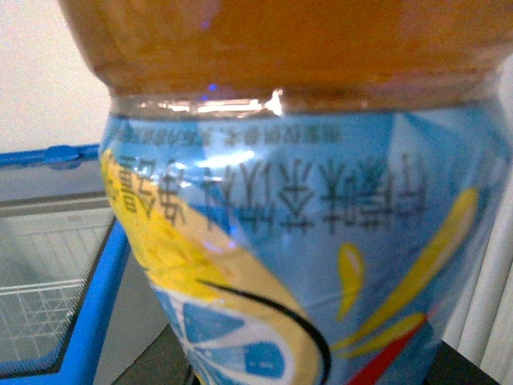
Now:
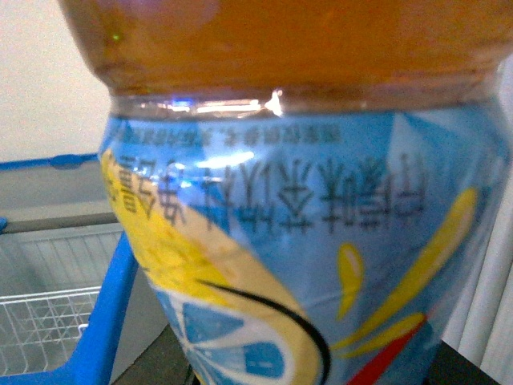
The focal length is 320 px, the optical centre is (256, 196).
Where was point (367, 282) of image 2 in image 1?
on the gripper
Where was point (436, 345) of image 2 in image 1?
on the gripper
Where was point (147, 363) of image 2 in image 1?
on the gripper
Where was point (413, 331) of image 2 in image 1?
on the gripper
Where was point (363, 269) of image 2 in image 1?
on the gripper
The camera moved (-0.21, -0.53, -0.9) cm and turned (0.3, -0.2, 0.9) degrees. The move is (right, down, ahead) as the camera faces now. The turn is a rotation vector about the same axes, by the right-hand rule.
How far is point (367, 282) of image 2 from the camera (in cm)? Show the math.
In image 1: it moves with the camera, so can't triangulate
Depth ≈ 6.2 cm
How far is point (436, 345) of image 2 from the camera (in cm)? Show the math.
In image 1: it moves with the camera, so can't triangulate
Depth ≈ 6.4 cm
